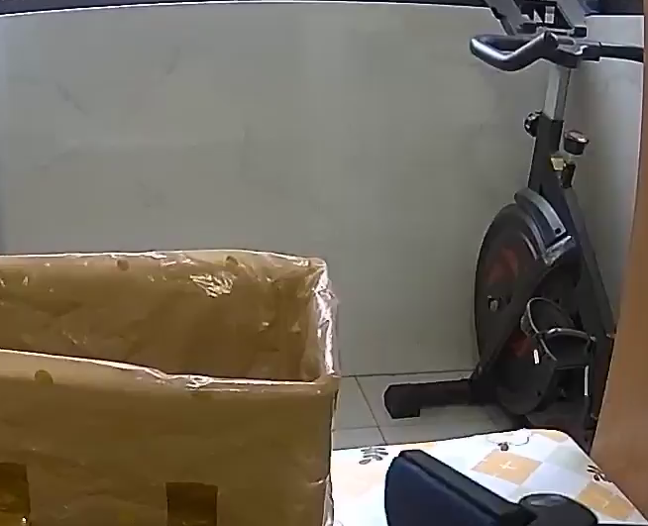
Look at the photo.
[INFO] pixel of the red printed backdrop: not found
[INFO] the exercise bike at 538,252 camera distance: 1.51 metres
